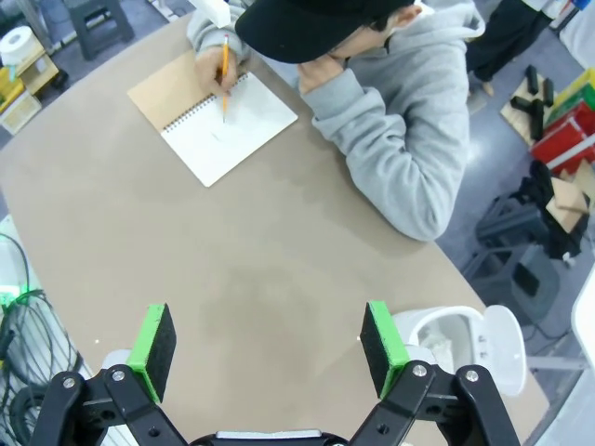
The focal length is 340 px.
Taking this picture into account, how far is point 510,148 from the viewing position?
173.6 cm

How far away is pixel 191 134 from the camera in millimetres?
566

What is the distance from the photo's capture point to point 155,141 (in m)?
0.560

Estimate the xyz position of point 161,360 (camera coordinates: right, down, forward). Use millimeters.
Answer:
(-53, 51, 119)

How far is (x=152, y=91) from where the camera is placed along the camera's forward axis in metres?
0.581

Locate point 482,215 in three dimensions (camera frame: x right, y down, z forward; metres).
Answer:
(0.970, -0.083, 1.598)

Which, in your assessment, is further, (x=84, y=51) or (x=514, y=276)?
(x=84, y=51)

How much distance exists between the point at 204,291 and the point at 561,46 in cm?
367.3

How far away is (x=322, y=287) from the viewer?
0.527 meters

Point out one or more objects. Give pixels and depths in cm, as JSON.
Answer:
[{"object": "small white bin", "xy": [446, 348], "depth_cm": 44.2}]

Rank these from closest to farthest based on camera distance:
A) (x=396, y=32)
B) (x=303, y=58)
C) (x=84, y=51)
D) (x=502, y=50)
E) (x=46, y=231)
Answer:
1. (x=303, y=58)
2. (x=396, y=32)
3. (x=46, y=231)
4. (x=502, y=50)
5. (x=84, y=51)

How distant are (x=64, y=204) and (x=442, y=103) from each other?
2.192 feet

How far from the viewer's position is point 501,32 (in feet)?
4.059

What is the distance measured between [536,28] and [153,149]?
1744mm

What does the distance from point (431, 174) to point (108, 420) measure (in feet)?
1.668

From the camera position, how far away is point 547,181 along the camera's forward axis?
44.52 inches

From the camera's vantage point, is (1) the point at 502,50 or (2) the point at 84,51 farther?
(2) the point at 84,51

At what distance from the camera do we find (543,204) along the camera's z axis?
1141 millimetres
